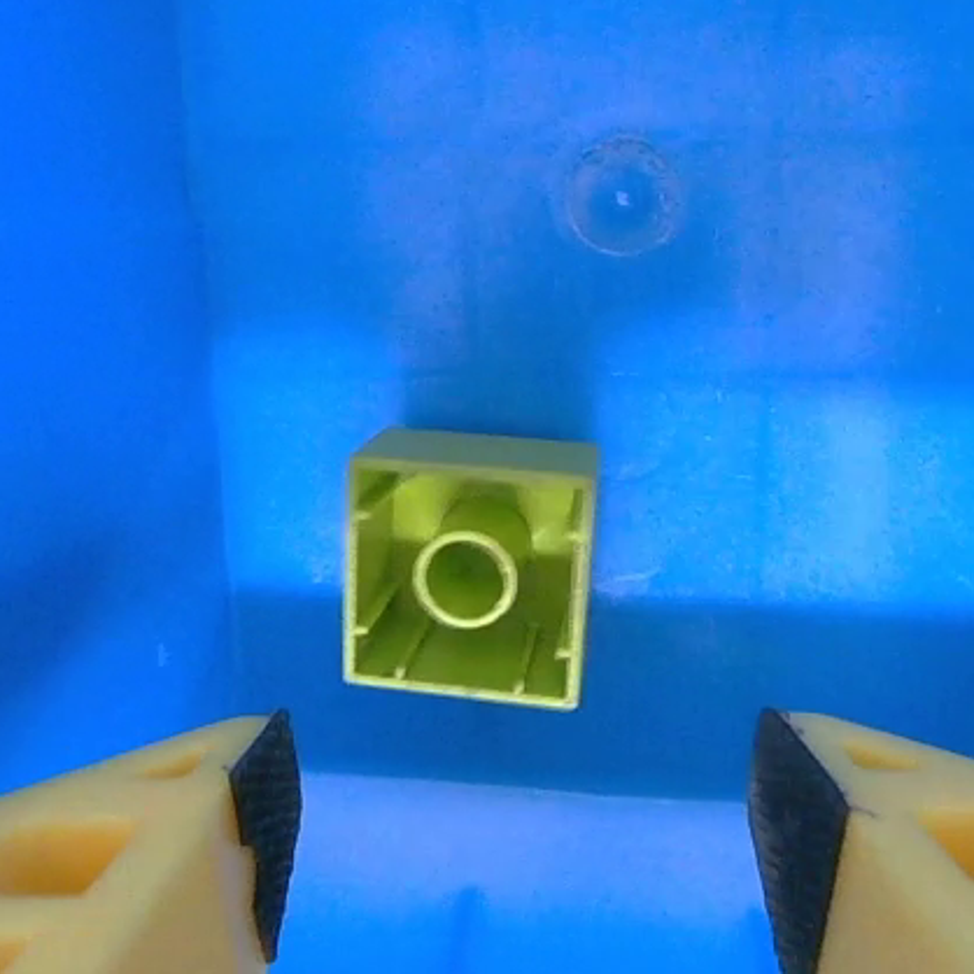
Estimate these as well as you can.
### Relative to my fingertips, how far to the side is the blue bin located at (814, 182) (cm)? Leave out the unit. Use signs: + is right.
4.0

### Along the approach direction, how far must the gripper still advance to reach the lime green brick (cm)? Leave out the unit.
3.4

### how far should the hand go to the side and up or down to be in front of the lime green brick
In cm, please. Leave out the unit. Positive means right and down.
-0.7, -0.7

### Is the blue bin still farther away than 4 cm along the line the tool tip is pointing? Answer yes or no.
Yes.

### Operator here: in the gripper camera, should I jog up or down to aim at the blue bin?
up

